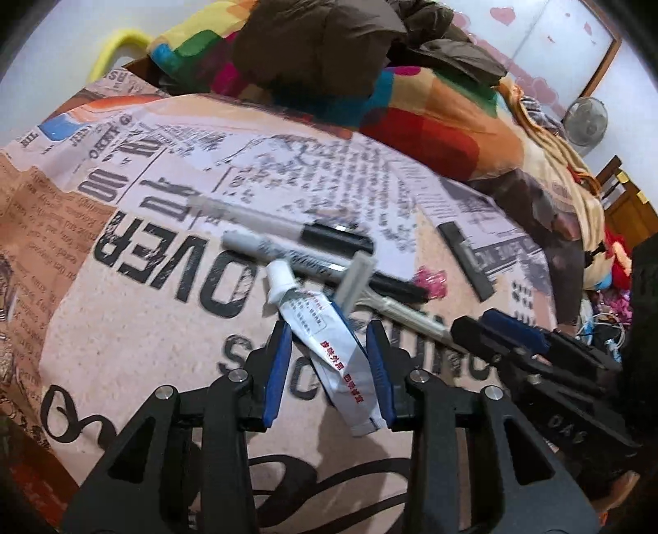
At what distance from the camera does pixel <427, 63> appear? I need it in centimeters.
Approx. 27.6 centimeters
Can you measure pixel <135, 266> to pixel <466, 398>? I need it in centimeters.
Approx. 17.7 centimeters
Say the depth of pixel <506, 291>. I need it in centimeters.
Approx. 19.2 centimeters
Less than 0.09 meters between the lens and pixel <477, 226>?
No
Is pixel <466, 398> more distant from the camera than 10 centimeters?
No
